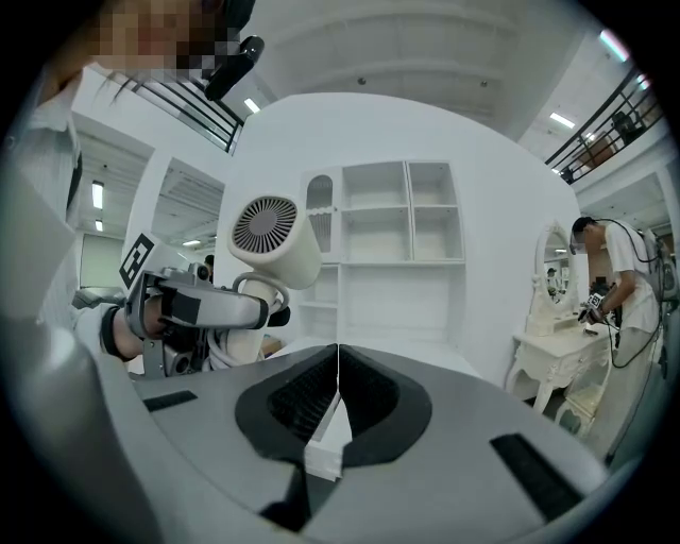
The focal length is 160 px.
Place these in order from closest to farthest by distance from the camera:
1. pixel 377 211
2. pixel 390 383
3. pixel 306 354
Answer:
1. pixel 390 383
2. pixel 306 354
3. pixel 377 211

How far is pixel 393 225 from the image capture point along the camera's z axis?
1071mm

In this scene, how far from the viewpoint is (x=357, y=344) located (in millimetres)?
931

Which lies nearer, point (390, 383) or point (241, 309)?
point (390, 383)

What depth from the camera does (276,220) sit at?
13.0 centimetres

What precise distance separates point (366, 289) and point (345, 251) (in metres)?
0.307

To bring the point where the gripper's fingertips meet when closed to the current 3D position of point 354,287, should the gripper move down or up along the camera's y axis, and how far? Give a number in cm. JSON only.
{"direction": "down", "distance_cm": 7.3}

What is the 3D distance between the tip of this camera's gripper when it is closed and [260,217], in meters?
0.121

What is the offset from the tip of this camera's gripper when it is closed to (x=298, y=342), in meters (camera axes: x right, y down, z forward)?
(-0.255, 0.406, 0.834)

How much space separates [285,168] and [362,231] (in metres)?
1.059

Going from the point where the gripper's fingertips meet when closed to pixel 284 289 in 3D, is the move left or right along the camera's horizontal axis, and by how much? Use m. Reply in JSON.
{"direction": "left", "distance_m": 0.046}

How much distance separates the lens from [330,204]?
3.145ft

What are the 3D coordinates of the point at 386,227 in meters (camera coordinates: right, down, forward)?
(0.327, -0.295, 1.086)

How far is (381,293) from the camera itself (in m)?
1.075

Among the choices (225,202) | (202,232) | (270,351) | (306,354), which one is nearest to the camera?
(306,354)

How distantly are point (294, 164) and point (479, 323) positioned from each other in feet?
6.605

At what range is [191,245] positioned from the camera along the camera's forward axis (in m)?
3.994

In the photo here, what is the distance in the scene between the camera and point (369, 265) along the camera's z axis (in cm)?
98.6

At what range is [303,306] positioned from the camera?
1.004m

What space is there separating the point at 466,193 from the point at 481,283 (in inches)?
24.95

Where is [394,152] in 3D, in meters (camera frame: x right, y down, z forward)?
(0.438, -0.936, 1.076)

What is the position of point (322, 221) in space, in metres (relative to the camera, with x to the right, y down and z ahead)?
(-0.107, -0.299, 0.967)

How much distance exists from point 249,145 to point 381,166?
1.967 meters

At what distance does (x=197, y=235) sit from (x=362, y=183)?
4962 millimetres

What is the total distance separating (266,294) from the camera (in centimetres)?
13.7

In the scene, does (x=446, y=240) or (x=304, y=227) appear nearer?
(x=304, y=227)

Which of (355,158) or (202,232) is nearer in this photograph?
(355,158)
